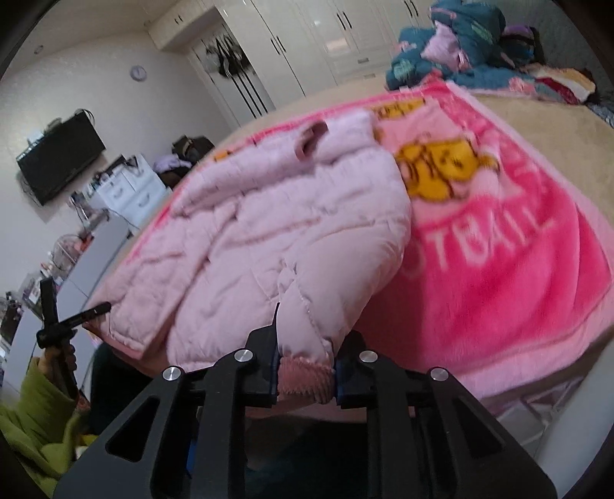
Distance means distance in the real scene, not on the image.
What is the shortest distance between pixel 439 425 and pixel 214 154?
143.8 centimetres

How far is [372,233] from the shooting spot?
0.142 meters

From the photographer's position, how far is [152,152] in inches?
75.87

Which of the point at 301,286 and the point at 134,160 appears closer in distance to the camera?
the point at 301,286

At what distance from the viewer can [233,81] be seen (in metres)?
2.694

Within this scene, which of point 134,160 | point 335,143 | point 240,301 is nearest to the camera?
point 240,301

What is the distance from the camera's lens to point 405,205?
0.197 meters

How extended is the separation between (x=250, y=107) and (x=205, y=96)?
0.732 meters

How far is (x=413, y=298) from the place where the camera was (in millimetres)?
168

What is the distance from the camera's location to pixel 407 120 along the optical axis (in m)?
0.438

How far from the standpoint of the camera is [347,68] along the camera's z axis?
2.010 meters

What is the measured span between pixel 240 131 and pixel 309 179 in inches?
58.59

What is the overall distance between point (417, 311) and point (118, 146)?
2.517m

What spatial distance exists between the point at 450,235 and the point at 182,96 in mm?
3452

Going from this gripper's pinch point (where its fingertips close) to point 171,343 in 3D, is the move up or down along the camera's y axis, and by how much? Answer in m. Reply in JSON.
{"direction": "down", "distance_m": 0.072}

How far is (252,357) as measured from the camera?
77mm

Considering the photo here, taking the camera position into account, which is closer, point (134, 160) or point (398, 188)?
point (398, 188)

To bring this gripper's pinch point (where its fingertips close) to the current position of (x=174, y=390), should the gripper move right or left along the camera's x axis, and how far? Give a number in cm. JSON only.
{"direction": "left", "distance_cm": 4.3}

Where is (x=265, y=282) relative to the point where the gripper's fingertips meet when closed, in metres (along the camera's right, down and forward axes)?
(-0.038, -0.008, 0.086)

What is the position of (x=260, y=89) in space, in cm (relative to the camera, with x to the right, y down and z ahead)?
(-64.4, -236.5, 278.4)

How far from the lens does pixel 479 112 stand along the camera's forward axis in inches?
14.07

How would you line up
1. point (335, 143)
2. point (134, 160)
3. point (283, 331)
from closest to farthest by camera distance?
point (283, 331), point (335, 143), point (134, 160)

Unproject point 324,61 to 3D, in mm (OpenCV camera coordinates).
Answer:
(215, -2121, 1983)

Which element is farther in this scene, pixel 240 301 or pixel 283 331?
pixel 240 301

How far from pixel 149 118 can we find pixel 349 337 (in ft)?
9.516

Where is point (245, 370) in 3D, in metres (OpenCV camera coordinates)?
(-0.021, 0.041, 0.073)

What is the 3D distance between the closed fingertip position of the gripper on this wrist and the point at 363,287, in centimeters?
3.7
